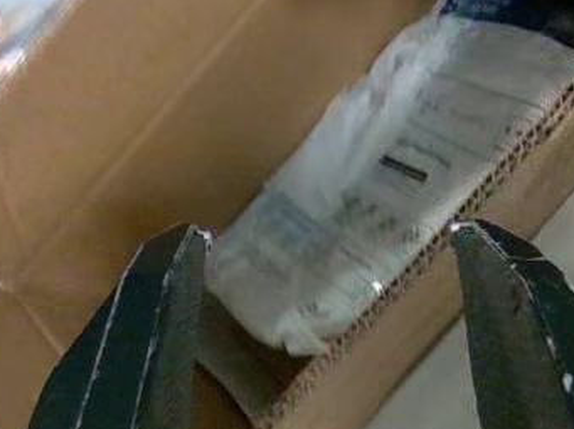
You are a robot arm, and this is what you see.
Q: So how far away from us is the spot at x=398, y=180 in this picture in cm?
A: approx. 51.1 centimeters
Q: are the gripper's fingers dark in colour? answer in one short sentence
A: yes, both fingers are dark.
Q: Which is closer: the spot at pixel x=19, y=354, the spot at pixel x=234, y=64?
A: the spot at pixel x=19, y=354
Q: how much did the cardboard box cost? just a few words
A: can't tell from a photo
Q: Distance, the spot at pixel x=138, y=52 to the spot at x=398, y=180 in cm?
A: approx. 22.8 centimeters
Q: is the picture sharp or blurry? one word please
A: blurry
